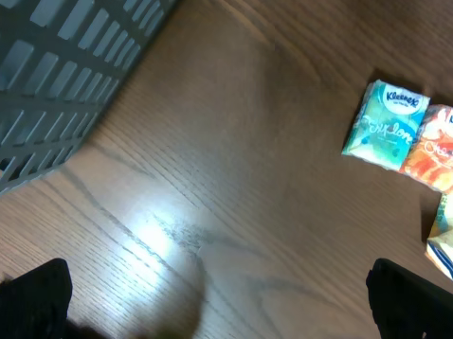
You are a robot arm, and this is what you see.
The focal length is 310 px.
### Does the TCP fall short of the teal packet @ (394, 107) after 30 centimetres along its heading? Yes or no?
No

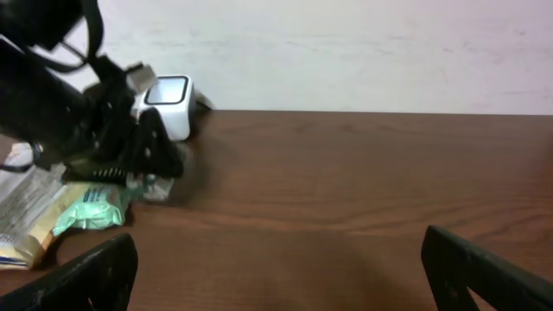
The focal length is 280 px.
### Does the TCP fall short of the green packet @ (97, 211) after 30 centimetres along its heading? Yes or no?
No

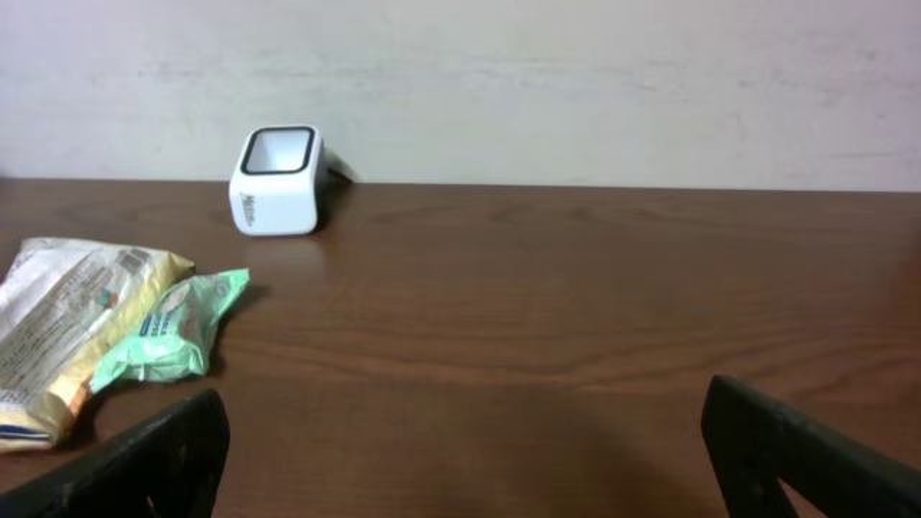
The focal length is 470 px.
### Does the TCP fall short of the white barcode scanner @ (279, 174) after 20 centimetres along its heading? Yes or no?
Yes

